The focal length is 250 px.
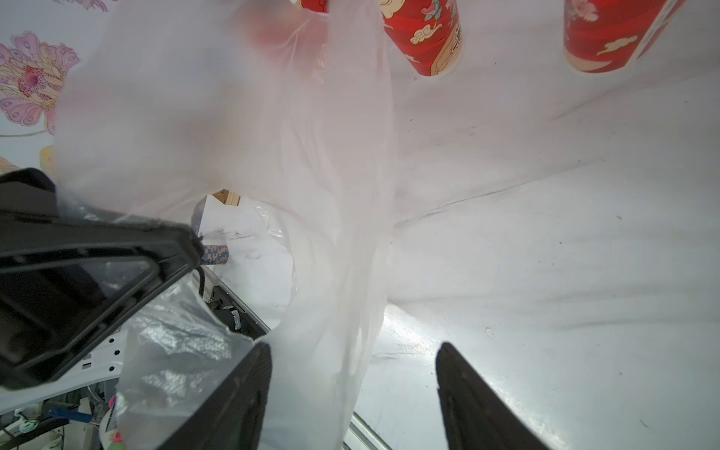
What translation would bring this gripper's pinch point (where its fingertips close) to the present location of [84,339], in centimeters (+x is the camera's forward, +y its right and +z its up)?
(0.2, -10.4, 0.6)

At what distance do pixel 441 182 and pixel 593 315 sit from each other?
0.17 m

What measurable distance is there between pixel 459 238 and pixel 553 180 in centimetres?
9.9

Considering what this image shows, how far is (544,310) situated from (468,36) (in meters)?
0.29

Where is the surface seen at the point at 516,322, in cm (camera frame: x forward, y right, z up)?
(24.4, 16.1, -9.7)

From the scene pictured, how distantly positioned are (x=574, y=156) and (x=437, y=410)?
27.8cm

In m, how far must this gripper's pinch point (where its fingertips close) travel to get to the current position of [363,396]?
0.29

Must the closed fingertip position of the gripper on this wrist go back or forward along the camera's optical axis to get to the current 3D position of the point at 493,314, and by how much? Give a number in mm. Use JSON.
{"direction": "forward", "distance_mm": 161}

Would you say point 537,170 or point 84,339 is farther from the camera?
point 537,170

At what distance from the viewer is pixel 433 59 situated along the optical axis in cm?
27.8

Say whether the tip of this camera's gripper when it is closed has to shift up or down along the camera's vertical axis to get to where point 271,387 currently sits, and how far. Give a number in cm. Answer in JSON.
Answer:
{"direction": "down", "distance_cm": 10.0}

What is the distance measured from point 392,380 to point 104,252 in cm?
31.8

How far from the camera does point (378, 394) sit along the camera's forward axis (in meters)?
0.32

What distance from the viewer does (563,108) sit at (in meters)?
0.24

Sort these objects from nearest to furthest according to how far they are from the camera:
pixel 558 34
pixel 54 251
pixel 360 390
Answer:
pixel 54 251
pixel 558 34
pixel 360 390

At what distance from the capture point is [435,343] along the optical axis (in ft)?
0.94

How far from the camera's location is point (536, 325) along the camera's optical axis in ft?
0.77

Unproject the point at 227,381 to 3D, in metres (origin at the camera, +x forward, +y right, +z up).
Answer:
(0.075, -0.037, -0.046)

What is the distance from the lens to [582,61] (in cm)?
21.8

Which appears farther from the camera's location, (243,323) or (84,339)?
(243,323)

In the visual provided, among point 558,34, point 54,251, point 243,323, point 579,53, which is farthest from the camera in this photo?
point 243,323

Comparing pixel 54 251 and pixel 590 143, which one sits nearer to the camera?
pixel 54 251

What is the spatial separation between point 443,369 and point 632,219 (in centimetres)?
23.4

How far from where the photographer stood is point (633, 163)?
8.18 inches

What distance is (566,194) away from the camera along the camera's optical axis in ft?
0.76

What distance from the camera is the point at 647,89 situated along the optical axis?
0.21 m

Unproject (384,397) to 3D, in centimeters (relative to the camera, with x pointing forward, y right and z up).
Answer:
(31.6, 4.2, -21.2)
